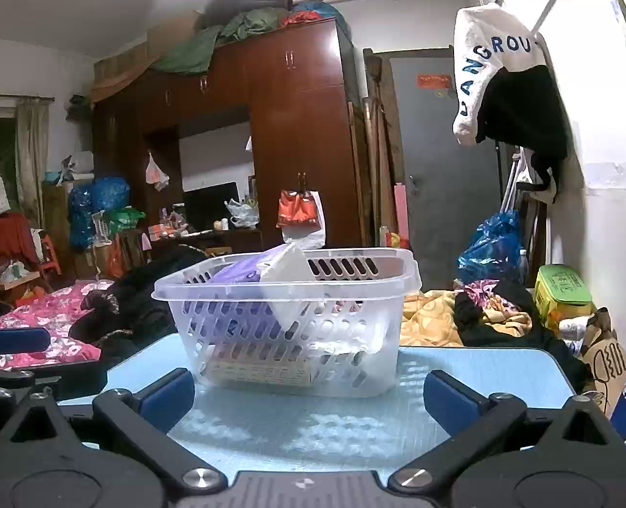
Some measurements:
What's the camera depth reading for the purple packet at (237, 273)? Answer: 0.38 metres
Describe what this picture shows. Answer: A gripper faces a white plastic basket on a light blue table in a cluttered room with a big brown wardrobe, piles of fabric, plastic bags and a grey door.
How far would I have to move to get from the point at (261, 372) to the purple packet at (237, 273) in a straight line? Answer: 0.11 metres
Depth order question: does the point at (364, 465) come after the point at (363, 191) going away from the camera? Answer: no
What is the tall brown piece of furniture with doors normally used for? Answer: Storing clothes and belongings
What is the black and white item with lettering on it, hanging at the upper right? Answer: It is a piece of clothing that looks like a sweatshirt or hoodie.
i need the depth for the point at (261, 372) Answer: 0.37 metres
